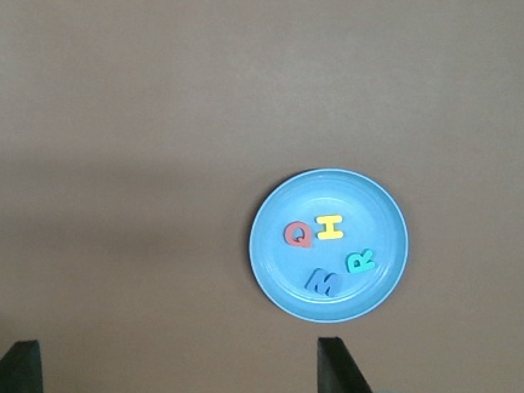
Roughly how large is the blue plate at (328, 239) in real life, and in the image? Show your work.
True size: about 19.6 cm
Edges: (250, 245), (408, 245)
Size in pixels = 408 - 250 = 158 px
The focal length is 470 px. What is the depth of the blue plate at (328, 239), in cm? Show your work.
Distance = focal length * true size / size in pixels = 470 * 19.6 / 158 = 58.3 cm
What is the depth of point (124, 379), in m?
0.637
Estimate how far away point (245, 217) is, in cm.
60.8
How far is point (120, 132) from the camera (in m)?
0.601
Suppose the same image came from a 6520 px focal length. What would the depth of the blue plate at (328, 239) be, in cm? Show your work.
Distance = focal length * true size / size in pixels = 6520 * 19.6 / 158 = 808.8 cm
